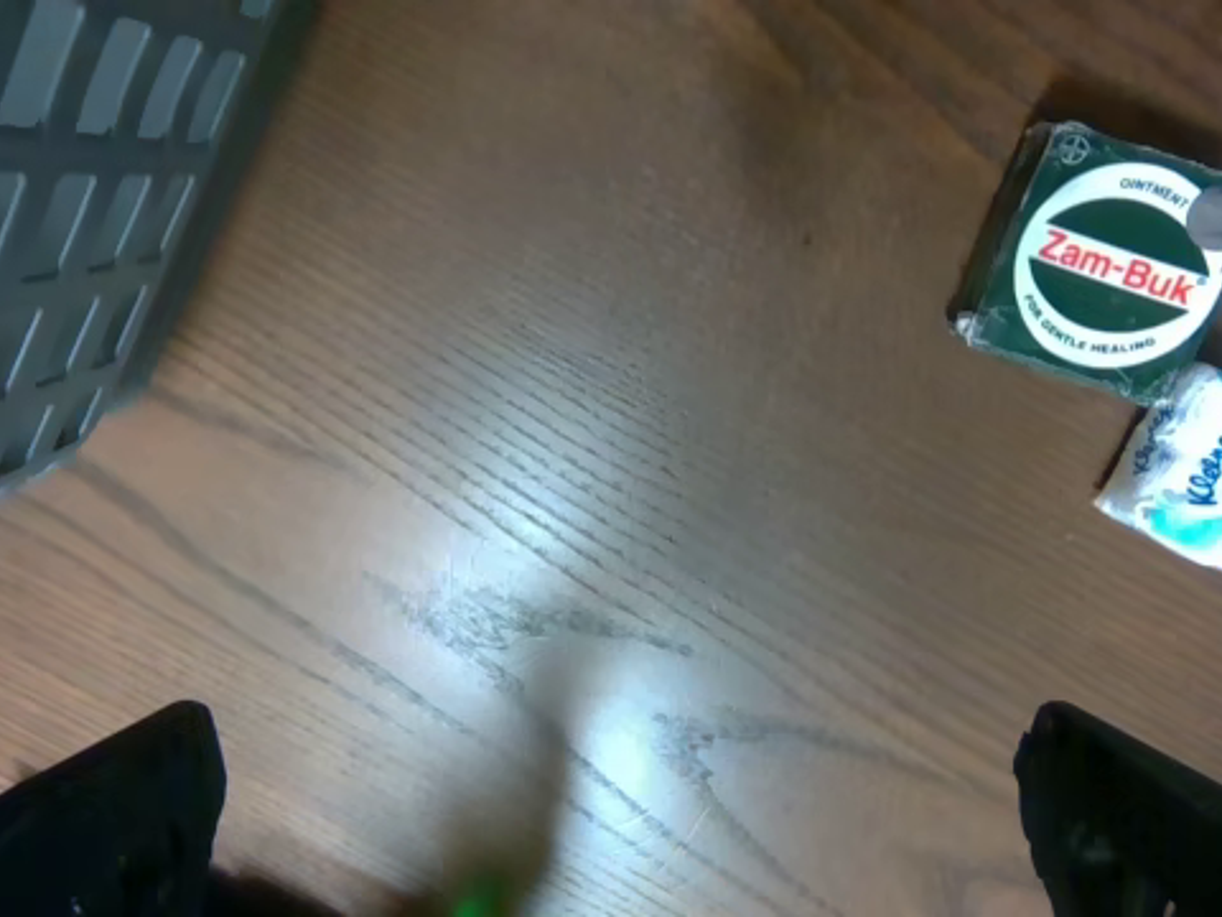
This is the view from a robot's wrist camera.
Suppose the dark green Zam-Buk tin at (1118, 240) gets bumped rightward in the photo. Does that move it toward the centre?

no

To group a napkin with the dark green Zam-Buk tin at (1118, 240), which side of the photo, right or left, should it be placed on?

right

